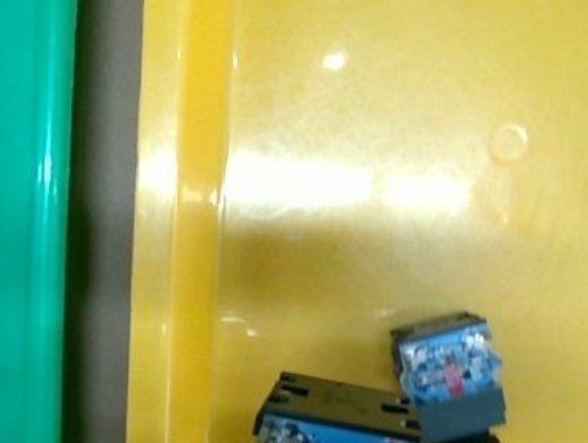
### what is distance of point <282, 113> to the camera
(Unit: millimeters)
Looks like 236 millimeters.

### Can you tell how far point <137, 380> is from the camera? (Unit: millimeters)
The depth is 210 millimeters.

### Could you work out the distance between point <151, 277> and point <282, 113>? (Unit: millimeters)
My estimate is 78 millimeters.

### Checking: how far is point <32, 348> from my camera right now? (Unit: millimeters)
About 216 millimeters from the camera.

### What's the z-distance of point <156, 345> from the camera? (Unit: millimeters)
About 211 millimeters.

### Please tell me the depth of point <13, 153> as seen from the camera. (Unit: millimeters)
Estimated at 239 millimeters.

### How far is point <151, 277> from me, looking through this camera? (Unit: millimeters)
Roughly 210 millimeters.

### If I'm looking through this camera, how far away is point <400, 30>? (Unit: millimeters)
It's about 235 millimeters away.

